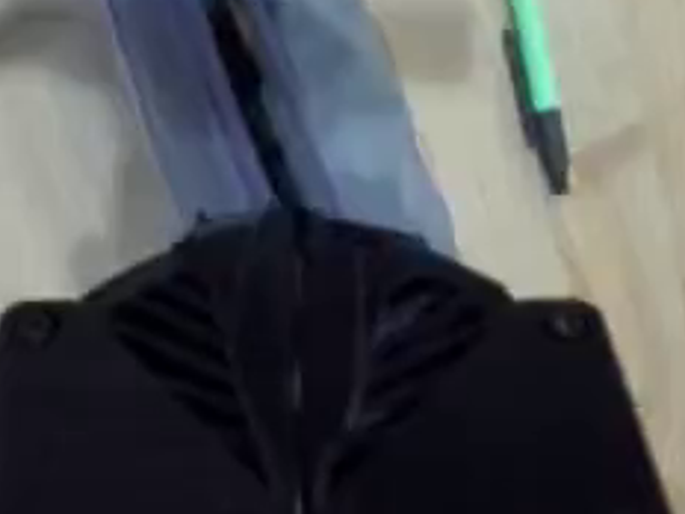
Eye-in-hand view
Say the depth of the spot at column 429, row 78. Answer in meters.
Around 0.389 m.
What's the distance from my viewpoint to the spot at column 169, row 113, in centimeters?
It's 29.7 cm away.
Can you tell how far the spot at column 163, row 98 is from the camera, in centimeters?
That's 29.4 cm.
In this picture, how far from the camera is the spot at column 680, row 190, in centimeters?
That's 42.1 cm.
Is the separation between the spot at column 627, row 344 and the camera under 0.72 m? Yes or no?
Yes
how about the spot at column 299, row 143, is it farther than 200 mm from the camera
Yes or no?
Yes
